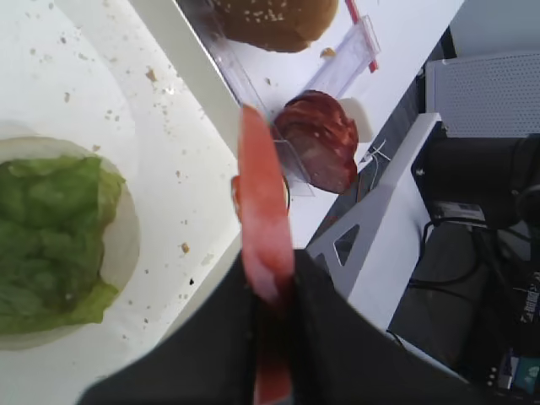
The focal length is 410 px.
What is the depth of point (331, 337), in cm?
7.2
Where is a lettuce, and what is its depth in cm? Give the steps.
Location: (59, 202)
Edges: (62, 157), (62, 325)
Size in pixels = 325 - 157 = 168 px
Real size ≈ 7.4 cm
Distance = focal length * real size / size in pixels = 410 * 7.4 / 168 = 18.1 cm
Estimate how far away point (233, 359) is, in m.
0.06
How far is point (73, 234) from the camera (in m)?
0.18
